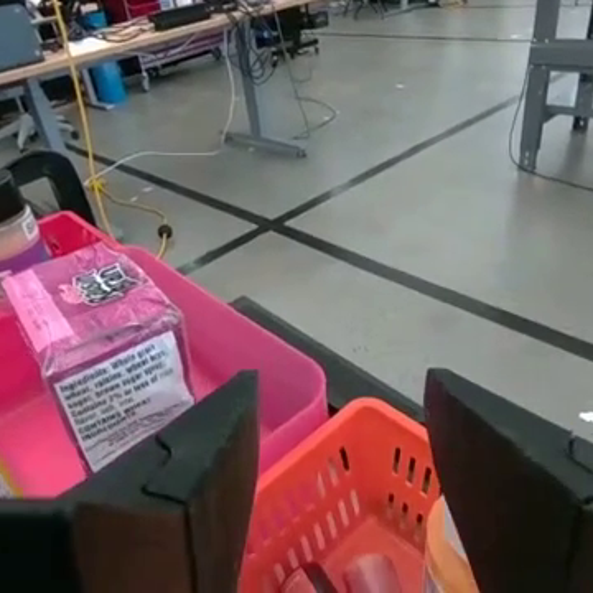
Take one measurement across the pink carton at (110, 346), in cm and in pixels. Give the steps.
Actual size ≈ 4.0 cm
Edges: (45, 377), (180, 315)
Size in the image = √((180 - 45)² + (377 - 315)²) = 149 px
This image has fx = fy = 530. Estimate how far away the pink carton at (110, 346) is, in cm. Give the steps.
Depth = focal length · actual size / size in the image = 530 · 4.0 / 149 = 14.2 cm
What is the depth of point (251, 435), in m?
0.090
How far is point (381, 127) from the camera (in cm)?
315.7
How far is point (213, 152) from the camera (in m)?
3.183
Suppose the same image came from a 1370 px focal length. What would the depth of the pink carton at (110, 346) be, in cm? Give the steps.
Depth = focal length · actual size / size in the image = 1370 · 4.0 / 149 = 36.8 cm
